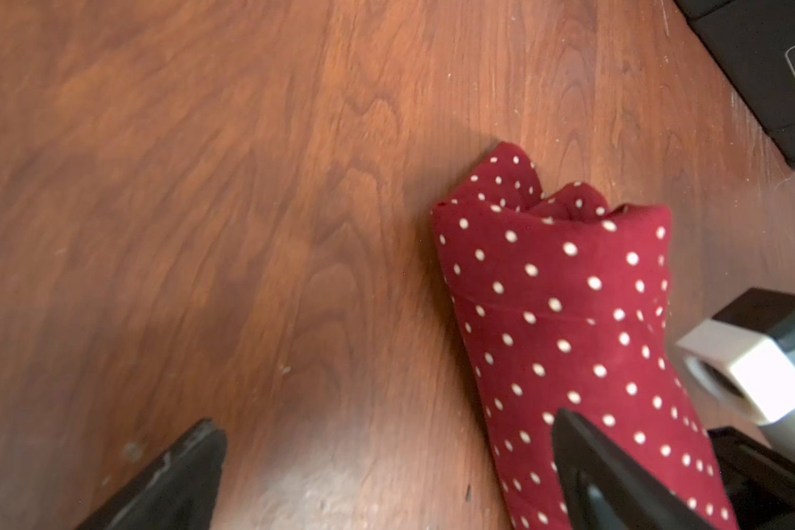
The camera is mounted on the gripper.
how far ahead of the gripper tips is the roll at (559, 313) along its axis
1.2 inches.
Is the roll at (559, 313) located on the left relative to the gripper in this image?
No.
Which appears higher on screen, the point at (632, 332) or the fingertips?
The point at (632, 332).
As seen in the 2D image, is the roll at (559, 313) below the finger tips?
No.
